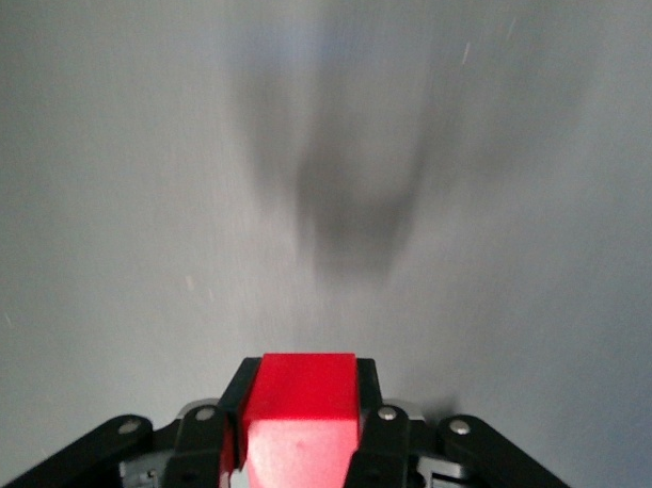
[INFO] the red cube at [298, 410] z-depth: 0.12 metres
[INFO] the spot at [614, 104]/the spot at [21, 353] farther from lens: the spot at [21, 353]
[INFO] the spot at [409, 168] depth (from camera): 0.18 metres
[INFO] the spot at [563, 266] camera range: 0.20 metres
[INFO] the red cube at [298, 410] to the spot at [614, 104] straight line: 0.17 metres
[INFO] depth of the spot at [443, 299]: 0.21 metres
